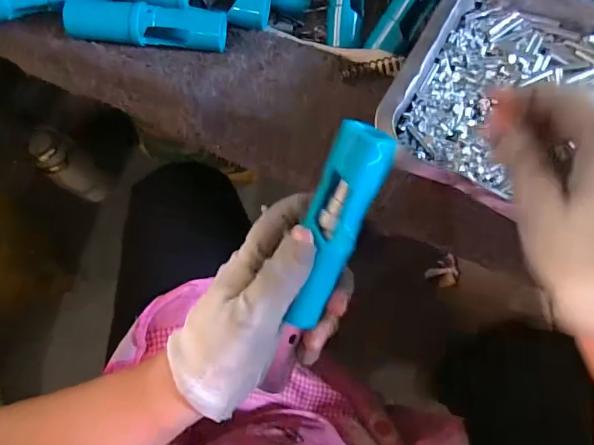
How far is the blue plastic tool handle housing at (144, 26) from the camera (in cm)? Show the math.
Edge pixels: (62, 18), (226, 31)
Real size ≈ 12.6 cm
Size in pixels = sqrt((226 - 62)^2 + (31 - 18)^2) = 165 px
Focal length ≈ 450 px
Depth = focal length * real size / size in pixels = 450 * 12.6 / 165 = 34.4 cm
